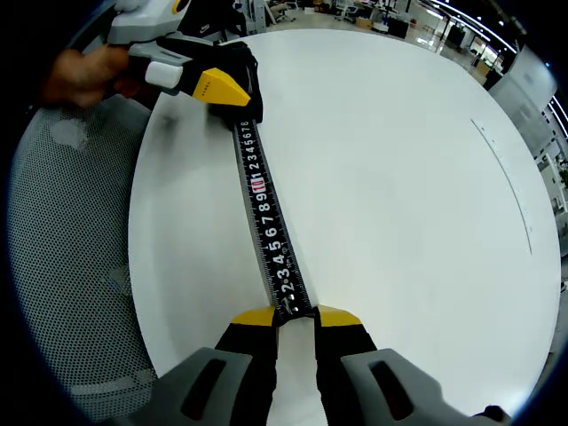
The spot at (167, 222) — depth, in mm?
149 millimeters.
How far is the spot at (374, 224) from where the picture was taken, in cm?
14.5 centimeters.
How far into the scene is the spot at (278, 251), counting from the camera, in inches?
5.0 inches.
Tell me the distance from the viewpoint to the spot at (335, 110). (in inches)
7.5 inches.
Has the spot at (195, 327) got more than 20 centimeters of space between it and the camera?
No.
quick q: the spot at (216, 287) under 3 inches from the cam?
No.
